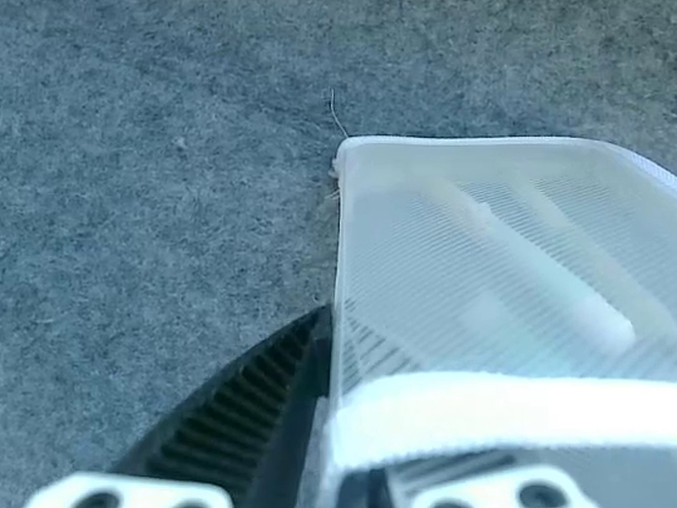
**Question:** For this image, determine the depth of the spot at (173, 440).
**Answer:** Approximately 9.2 cm.

**Question:** For this image, determine the depth of the spot at (336, 232).
**Answer:** Approximately 27.3 cm.

**Question:** For this image, determine the depth of the spot at (31, 454).
**Answer:** Approximately 27.9 cm.

**Question:** For this image, determine the depth of the spot at (127, 80).
**Answer:** Approximately 28.8 cm.

